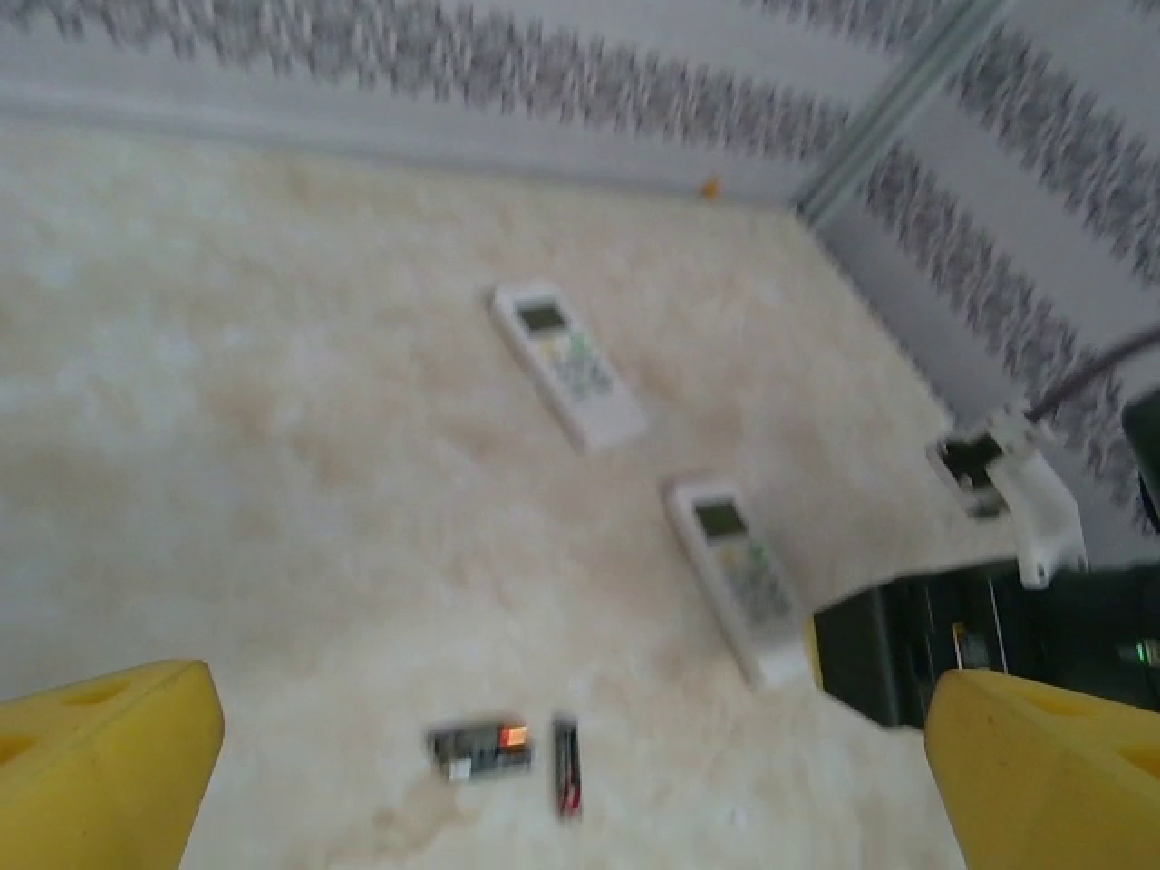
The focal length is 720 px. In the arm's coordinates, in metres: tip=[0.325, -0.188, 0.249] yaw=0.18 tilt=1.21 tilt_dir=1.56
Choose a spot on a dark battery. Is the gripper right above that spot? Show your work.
Dark battery: at (570, 798)
Spot straight below the gripper: below the image
Error right in the image ~ 0.110 m
Error up in the image ~ 0.050 m
Image right, in the arm's axes = (cos(yaw), sin(yaw)) = (cos(0.18), sin(0.18)) = (0.984, 0.179)
Image up, in the arm's axes = (-sin(yaw), cos(yaw)) = (-0.179, 0.984)
Move = error right * image right + error up * image up = 0.110 * (0.984, 0.179) + 0.050 * (-0.179, 0.984) = (0.099, 0.069) m
Goal = tip + move = (0.325, -0.188) + (0.099, 0.069) = (0.424, -0.119) m
Distance to move = sqrt(0.099**2 + 0.069**2) = 0.121 m
Lined up (within 0.02 m)? 0.121 >= 0.02, so no
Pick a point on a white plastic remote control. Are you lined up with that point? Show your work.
White plastic remote control: at (546, 334)
Spot straight below the gripper: below the image
Error right in the image ~ 0.081 m
Error up in the image ~ 0.328 m
Image right, in the arm's axes = (cos(yaw), sin(yaw)) = (cos(0.18), sin(0.18)) = (0.984, 0.179)
Image up, in the arm's axes = (-sin(yaw), cos(yaw)) = (-0.179, 0.984)
Move = error right * image right + error up * image up = 0.081 * (0.984, 0.179) + 0.328 * (-0.179, 0.984) = (0.021, 0.337) m
Goal = tip + move = (0.325, -0.188) + (0.021, 0.337) = (0.346, 0.149) m
Distance to move = sqrt(0.021**2 + 0.337**2) = 0.338 m
Lined up (within 0.02 m)? 0.338 >= 0.02, so no
